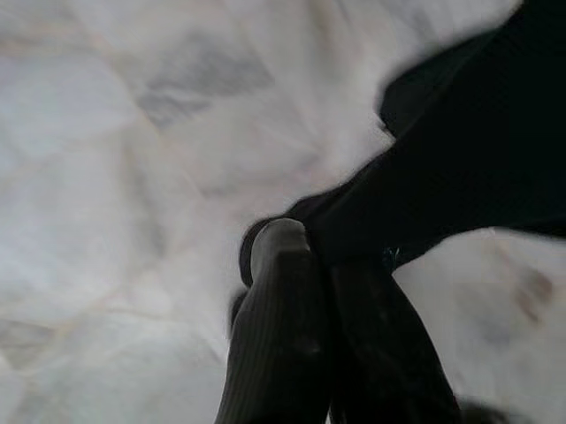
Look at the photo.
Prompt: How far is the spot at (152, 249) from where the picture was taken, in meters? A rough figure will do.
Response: 0.68m.

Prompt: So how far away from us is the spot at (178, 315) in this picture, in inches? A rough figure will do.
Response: I'd say 27in.

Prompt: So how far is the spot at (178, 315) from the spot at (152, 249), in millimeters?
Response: Approximately 135mm.

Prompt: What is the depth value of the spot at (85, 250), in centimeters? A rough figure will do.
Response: It's roughly 67cm from the lens.

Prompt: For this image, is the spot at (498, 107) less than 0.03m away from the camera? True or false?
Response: False.

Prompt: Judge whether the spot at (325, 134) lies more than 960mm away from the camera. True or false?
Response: False.

